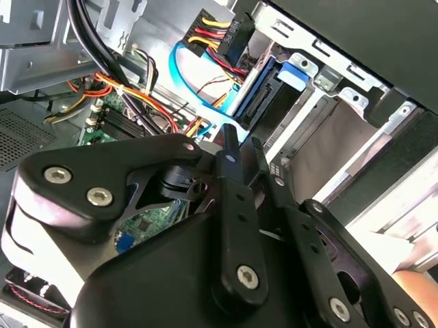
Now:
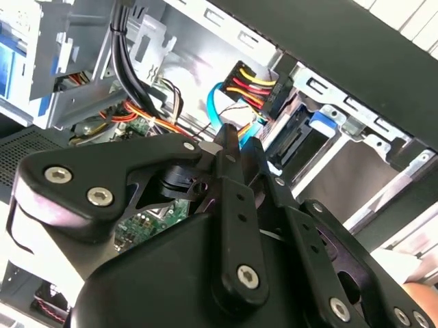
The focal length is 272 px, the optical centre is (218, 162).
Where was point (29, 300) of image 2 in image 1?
[3, 285]
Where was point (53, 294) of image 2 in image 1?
[27, 278]
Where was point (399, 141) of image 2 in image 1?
[376, 92]
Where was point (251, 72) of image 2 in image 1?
[211, 18]
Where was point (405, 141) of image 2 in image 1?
[383, 92]
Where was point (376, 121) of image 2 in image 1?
[350, 68]
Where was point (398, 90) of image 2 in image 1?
[372, 27]
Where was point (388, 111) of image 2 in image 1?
[361, 53]
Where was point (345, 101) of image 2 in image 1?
[314, 45]
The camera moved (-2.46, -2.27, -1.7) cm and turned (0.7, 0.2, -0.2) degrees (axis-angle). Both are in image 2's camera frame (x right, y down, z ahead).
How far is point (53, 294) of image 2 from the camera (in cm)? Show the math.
In image 1: (27, 278)
Lens distortion: small
With the camera's turn undone = (27, 278) rotated by (-0.7, -0.2, 0.2) degrees = (24, 282)
Parallax in x = 24 − 53 = -29 px
Pixels from centre = 24 − 218 = -194 px
Depth = (focal length × move right − pixels from centre × move ahead) ÷ parallax = (272 × (-2.46) − (-194) × (-1.7)) ÷ (-29) = (-669.12 − 329.8) ÷ (-29) = -998.92 ÷ (-29) = 34.4 cm
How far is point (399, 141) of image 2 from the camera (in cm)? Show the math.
In image 1: (376, 92)
Lens distortion: small
With the camera's turn undone = (376, 92) rotated by (-0.7, -0.2, 0.2) degrees = (374, 96)
Parallax in y = 96 − 141 = -45 px
Pixels from centre = 96 − 162 = -66 px
Depth = (focal length × move down − pixels from centre × move ahead) ÷ parallax = (272 × (-2.27) − (-66) × (-1.7)) ÷ (-45) = (-617.44 − 112.2) ÷ (-45) = -729.64 ÷ (-45) = 16.2 cm
